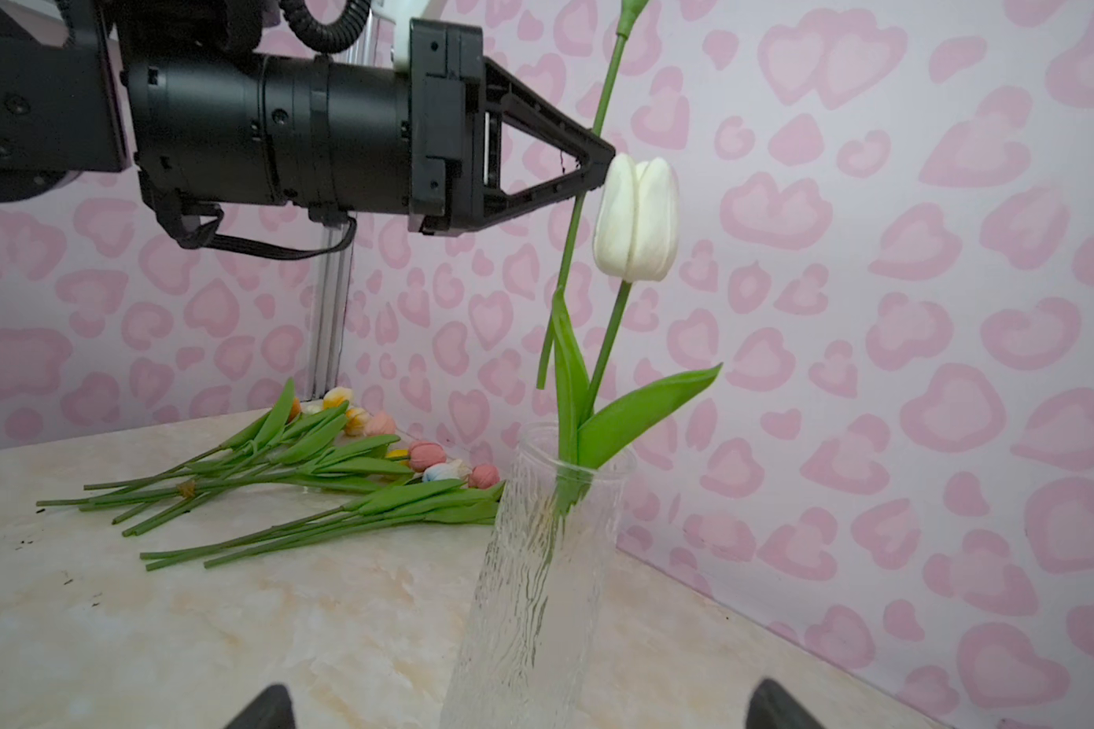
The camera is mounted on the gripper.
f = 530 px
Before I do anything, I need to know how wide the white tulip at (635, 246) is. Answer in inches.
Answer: approx. 1.2 in
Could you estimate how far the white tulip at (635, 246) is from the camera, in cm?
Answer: approx. 20.9 cm
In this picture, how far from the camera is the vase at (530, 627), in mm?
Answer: approx. 284 mm
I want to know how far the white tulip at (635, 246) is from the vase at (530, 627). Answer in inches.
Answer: approx. 7.5 in
